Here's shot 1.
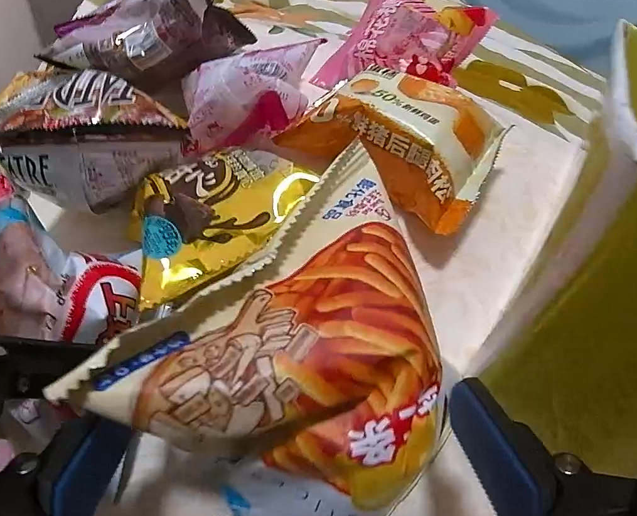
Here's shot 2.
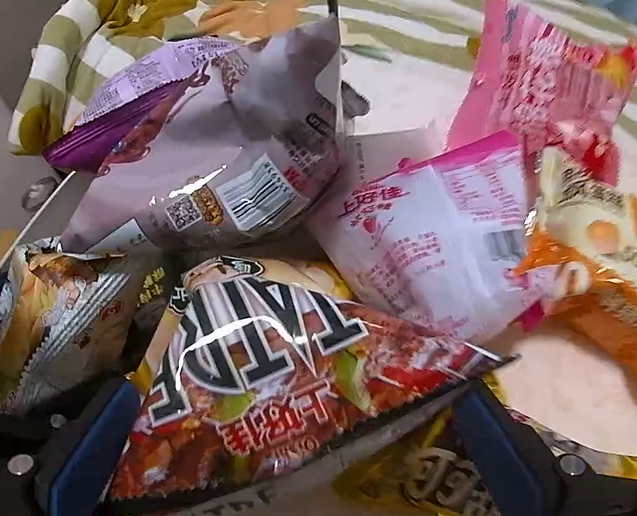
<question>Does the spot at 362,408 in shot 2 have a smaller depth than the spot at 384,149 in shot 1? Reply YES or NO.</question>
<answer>YES</answer>
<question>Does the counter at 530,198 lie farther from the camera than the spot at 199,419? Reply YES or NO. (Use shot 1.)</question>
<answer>YES</answer>
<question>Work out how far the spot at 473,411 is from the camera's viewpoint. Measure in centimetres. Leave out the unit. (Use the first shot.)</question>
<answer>9.3</answer>
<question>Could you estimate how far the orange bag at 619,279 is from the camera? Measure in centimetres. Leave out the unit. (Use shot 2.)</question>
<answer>11.4</answer>
